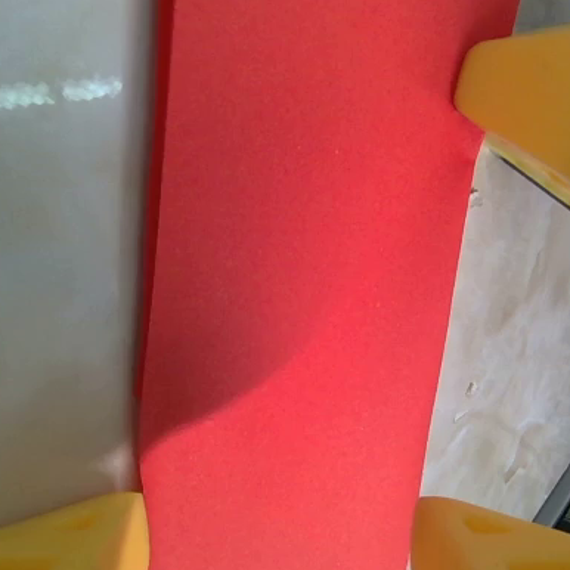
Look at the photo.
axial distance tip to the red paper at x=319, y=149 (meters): 0.04
